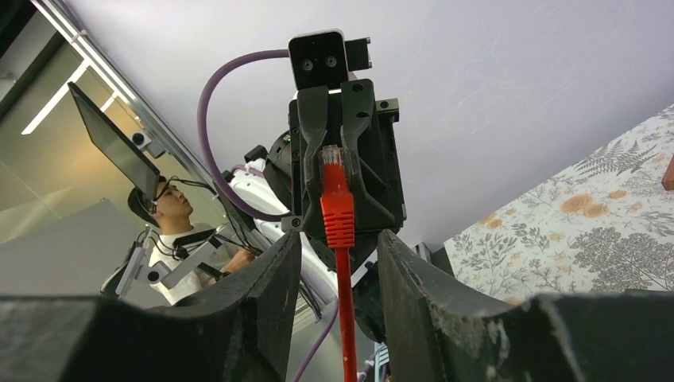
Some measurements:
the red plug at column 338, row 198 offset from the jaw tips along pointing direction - 6 millimeters
